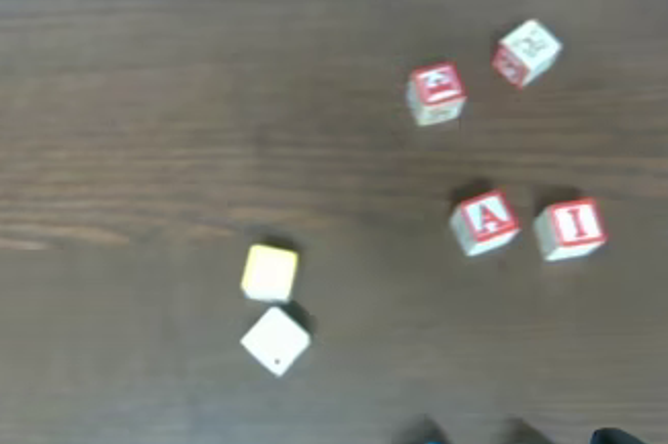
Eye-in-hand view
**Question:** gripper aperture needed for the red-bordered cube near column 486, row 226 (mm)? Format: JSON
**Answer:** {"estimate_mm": 39}

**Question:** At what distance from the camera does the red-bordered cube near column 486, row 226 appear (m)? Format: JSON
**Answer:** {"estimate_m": 0.430}

